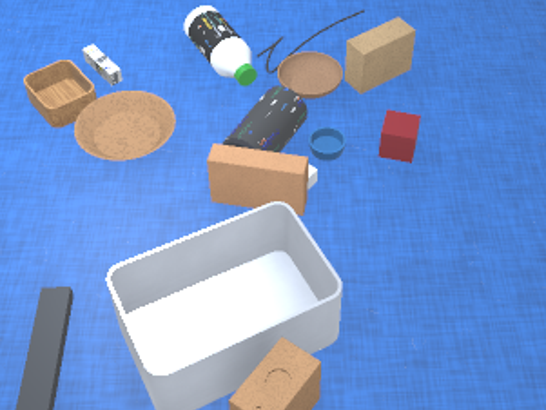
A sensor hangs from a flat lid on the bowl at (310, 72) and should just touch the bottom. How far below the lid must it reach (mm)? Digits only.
22
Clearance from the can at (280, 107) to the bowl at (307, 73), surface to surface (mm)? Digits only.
34
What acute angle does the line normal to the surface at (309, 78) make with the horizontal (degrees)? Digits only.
88
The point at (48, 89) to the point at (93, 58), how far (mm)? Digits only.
78
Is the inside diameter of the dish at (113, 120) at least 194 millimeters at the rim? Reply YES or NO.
NO.
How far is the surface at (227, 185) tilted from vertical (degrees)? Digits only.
0
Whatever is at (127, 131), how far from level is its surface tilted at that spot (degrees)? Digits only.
0
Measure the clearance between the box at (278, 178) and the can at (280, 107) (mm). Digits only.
10
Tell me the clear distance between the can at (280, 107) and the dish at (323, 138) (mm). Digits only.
17
